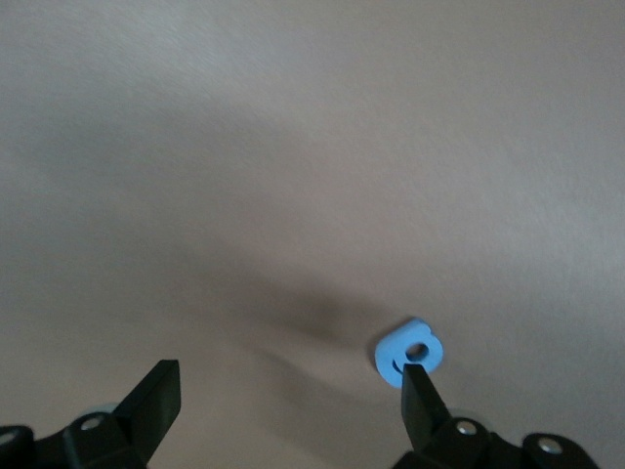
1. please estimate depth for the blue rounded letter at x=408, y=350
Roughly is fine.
Approximately 7 inches
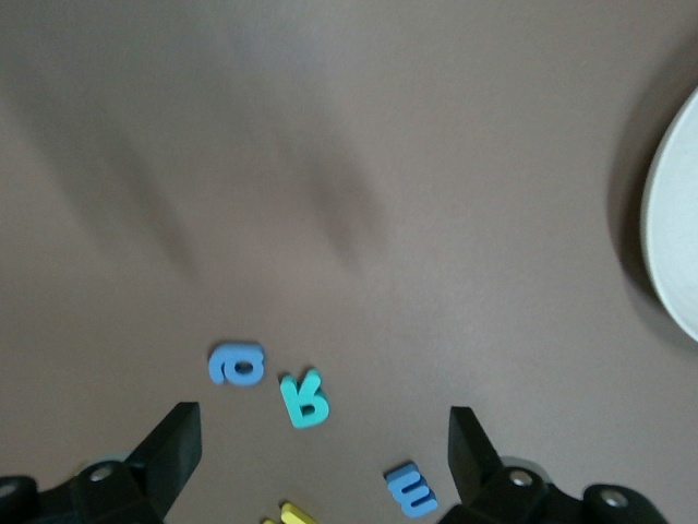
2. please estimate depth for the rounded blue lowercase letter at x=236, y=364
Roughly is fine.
Approximately 10 inches
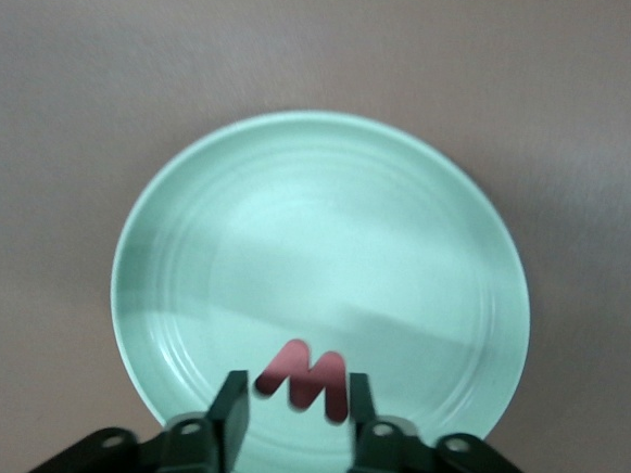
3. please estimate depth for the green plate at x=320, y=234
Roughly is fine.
Approximately 8 inches
